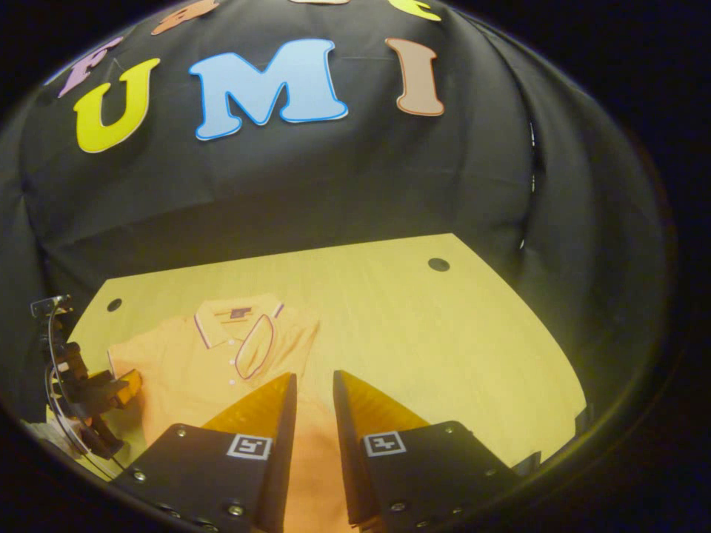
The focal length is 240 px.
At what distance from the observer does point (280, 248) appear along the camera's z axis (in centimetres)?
59.3

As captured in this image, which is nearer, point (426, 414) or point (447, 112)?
point (426, 414)

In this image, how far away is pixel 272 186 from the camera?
49.6 cm

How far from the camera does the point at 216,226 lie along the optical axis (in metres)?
0.513

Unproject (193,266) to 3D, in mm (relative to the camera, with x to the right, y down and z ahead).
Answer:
(-431, -1, 529)

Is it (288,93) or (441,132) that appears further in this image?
(441,132)

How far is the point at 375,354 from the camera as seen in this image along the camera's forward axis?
342 millimetres

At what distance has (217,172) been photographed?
44.1cm

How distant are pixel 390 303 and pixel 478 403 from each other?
263 mm

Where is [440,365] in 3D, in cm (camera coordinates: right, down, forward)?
(13.7, 16.8, 32.1)

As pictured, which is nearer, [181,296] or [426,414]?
[426,414]

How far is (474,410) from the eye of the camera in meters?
0.245

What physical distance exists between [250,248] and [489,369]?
613 mm

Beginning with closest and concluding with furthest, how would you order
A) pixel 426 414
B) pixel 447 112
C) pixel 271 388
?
pixel 271 388
pixel 426 414
pixel 447 112

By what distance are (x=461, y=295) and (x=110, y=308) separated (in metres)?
0.848

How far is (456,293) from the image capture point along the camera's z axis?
46.4 centimetres

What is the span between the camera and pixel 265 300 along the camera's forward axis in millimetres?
423

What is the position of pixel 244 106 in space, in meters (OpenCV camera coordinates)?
(-0.221, -0.411, 0.369)

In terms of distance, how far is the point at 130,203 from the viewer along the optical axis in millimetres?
399

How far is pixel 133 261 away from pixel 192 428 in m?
0.755

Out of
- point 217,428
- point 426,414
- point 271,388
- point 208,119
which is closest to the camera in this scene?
point 217,428

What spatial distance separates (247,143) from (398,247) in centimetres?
47.3

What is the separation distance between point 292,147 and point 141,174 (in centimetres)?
40.9
